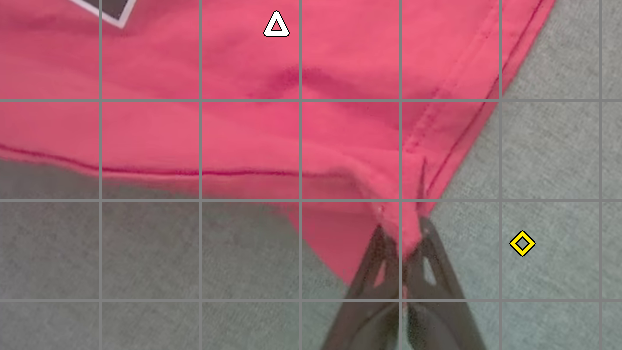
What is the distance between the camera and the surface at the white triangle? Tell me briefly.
The depth is 0.186 metres.
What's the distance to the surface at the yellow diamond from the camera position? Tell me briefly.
Roughly 0.153 metres.
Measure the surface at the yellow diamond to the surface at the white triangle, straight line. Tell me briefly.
My estimate is 0.134 metres.
